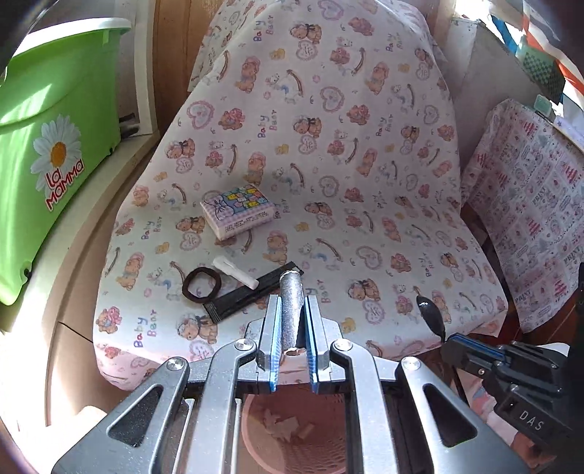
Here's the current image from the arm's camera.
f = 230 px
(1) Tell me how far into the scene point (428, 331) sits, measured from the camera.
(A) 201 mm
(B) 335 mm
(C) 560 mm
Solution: A
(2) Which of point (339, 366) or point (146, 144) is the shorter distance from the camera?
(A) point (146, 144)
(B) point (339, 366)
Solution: B
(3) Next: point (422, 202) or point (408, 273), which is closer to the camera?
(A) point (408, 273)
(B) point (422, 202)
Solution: A
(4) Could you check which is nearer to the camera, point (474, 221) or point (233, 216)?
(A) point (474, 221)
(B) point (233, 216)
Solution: B
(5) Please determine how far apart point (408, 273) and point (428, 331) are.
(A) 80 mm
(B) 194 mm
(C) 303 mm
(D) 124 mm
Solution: A
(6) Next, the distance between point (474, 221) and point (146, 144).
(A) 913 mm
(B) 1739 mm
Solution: A
